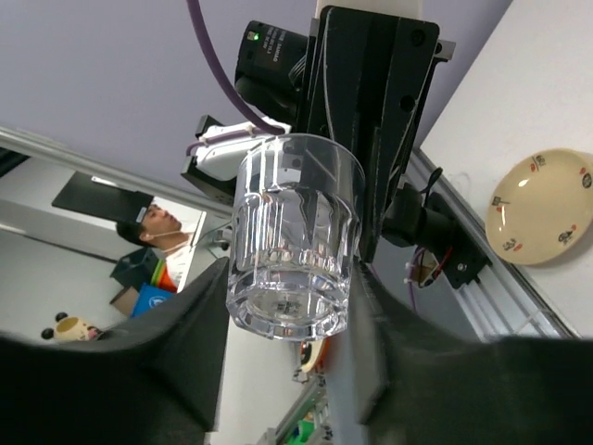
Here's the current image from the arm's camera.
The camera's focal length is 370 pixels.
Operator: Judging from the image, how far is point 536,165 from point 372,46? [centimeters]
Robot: 40.3 cm
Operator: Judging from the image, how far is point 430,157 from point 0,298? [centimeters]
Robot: 305.9 cm
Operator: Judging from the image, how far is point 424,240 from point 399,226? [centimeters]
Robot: 6.9 cm
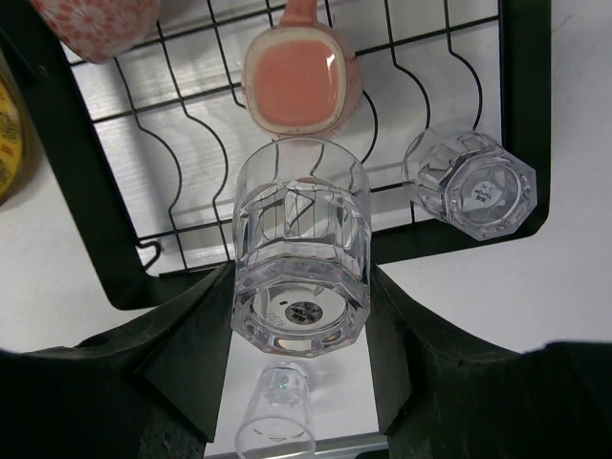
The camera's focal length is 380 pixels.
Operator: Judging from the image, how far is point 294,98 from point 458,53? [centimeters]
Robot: 14.9 cm
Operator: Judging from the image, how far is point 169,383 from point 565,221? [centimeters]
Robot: 31.7 cm
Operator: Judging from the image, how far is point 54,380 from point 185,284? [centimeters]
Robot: 24.2 cm
